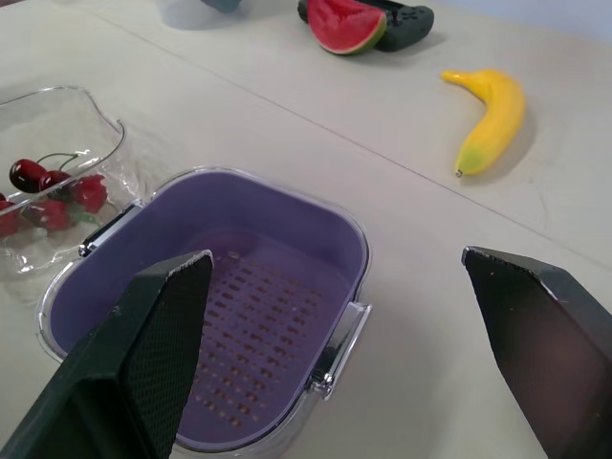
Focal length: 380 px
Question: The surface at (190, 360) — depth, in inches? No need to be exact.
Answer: 3 in

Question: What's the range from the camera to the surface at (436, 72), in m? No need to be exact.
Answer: 0.46 m

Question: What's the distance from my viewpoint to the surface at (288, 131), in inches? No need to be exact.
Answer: 16 in

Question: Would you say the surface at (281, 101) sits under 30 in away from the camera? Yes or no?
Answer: Yes

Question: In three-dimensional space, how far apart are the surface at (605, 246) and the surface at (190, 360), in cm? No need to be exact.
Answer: 33 cm

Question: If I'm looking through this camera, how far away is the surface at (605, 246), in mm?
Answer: 282 mm

